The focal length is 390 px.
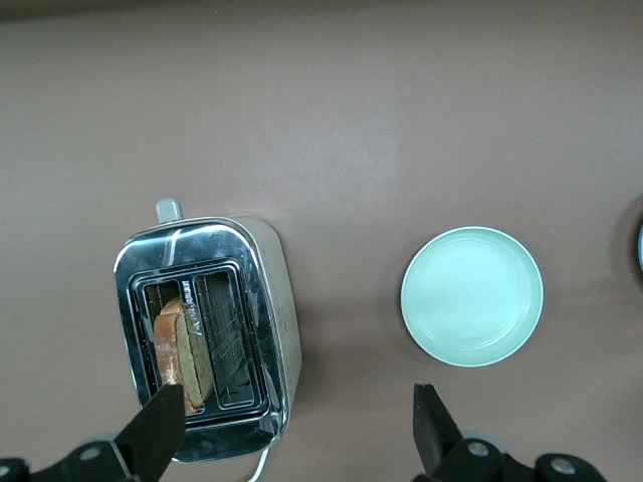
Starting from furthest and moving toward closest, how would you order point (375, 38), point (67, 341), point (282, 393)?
point (67, 341) > point (375, 38) > point (282, 393)

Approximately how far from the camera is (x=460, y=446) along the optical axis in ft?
0.351

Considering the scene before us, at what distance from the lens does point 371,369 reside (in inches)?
22.54

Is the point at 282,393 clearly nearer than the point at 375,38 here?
Yes

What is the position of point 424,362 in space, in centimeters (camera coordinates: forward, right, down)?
(57.0, 14.6, 17.1)

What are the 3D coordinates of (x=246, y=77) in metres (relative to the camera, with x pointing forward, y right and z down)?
(0.548, -0.110, -0.237)

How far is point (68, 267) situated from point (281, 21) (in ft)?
1.550

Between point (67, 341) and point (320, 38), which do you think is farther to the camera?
point (67, 341)

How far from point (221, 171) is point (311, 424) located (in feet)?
1.302

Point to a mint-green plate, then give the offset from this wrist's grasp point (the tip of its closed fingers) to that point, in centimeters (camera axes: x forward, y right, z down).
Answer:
[471,295], offset (39.2, 22.1, 1.0)

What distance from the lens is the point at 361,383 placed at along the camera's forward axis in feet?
1.884

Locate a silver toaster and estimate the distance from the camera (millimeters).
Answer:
(206, 336), 401 millimeters

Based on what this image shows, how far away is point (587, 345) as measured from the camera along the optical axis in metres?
0.562

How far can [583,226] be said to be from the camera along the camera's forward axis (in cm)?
55.1

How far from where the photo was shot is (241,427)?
0.396m

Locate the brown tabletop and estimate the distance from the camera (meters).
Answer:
(332, 119), 0.549 meters

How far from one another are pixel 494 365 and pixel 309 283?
296mm

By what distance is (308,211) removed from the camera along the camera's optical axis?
55.9 cm

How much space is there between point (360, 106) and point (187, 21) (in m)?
0.272

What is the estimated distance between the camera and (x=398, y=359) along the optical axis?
1.871 ft
